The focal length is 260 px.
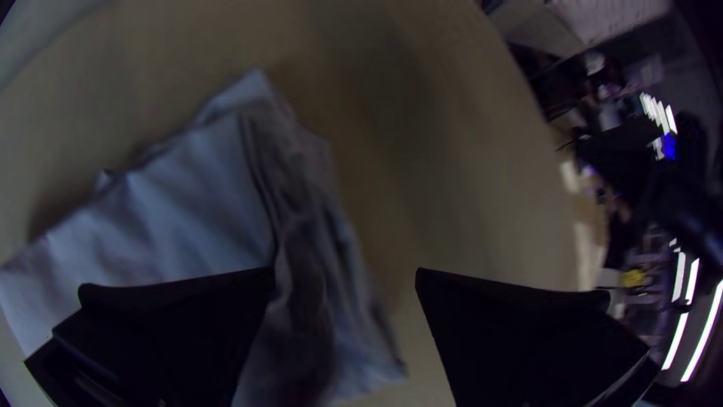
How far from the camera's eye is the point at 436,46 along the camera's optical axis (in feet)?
1.006

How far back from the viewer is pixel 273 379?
0.152 meters

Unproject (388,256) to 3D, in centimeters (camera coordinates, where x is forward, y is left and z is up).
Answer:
(22.9, -3.9, -4.5)

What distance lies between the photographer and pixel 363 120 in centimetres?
24.2

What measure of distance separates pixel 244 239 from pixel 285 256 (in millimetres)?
29

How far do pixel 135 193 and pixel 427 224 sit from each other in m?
0.253

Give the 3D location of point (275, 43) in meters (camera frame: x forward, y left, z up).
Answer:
(0.221, 0.071, 0.167)

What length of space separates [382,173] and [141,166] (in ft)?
0.665

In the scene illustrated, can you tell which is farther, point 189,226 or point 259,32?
point 259,32

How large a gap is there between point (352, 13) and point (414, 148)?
195 mm

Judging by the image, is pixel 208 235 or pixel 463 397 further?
pixel 208 235

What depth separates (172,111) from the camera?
0.586ft

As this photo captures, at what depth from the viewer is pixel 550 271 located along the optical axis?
1.103 ft

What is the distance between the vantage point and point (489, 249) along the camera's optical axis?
27.9 cm

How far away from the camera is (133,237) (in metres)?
0.133

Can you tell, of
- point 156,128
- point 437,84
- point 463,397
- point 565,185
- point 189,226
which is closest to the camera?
point 463,397

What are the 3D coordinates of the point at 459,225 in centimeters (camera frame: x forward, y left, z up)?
(26.5, -12.5, -2.1)

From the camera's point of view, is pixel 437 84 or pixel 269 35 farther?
pixel 437 84

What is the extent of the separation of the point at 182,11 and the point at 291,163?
9.55 inches

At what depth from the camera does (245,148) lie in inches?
6.44

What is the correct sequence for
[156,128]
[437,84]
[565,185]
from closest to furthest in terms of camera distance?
[156,128] → [437,84] → [565,185]

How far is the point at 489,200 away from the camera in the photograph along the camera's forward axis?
0.955 feet

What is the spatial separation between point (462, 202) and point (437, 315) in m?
0.211
